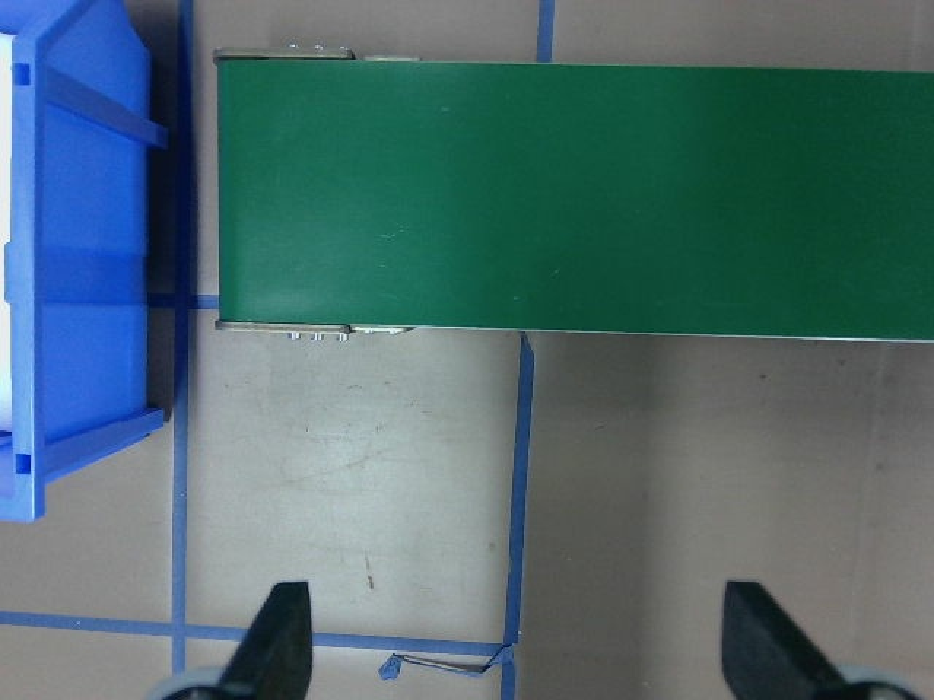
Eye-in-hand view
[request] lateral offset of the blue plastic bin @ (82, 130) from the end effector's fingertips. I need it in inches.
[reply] left by 8.9 inches
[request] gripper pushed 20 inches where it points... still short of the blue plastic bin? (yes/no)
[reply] no
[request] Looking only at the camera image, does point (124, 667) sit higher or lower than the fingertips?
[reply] lower
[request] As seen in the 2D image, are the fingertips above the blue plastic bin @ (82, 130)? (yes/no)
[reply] no
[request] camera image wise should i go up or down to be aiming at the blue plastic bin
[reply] up
